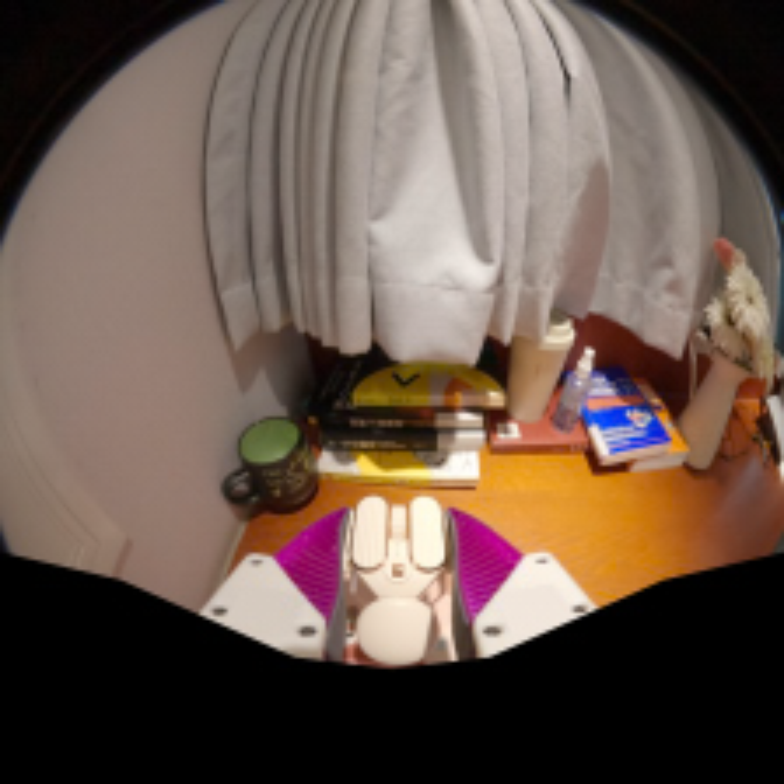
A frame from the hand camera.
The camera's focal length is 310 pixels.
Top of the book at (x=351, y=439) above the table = 54 millimetres
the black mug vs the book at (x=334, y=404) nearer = the black mug
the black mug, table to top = 99 millimetres
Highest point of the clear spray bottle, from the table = 148 millimetres
